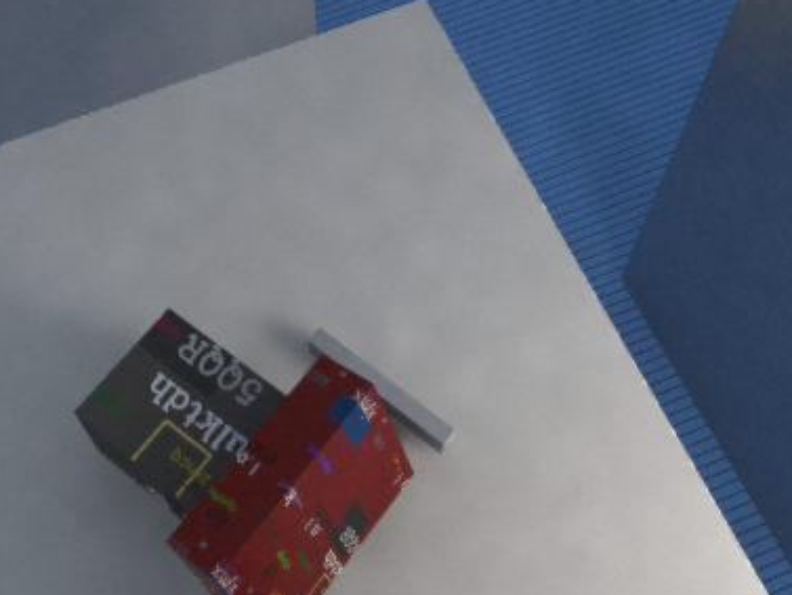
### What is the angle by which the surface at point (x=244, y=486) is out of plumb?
roughly 73°

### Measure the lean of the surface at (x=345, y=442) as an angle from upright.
roughly 18°

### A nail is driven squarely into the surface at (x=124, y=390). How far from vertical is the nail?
roughly 0°

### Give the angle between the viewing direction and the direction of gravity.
roughly 25°

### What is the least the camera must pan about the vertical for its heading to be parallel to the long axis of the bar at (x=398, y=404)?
roughly 54°

